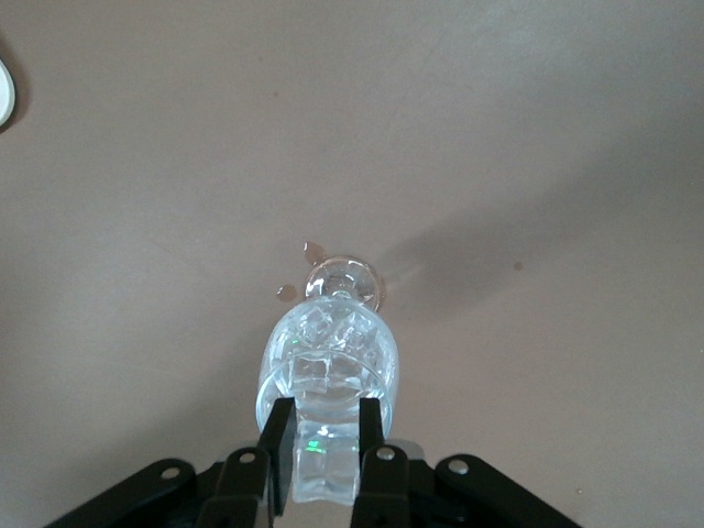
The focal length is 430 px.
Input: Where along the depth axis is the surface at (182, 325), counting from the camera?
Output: 40.1 cm
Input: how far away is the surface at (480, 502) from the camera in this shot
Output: 9.6 cm
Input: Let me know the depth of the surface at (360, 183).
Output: 36.7 cm
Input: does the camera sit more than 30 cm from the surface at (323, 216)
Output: yes
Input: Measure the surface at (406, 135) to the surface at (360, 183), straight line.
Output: 5.5 cm
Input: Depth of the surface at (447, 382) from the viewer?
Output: 40.6 cm
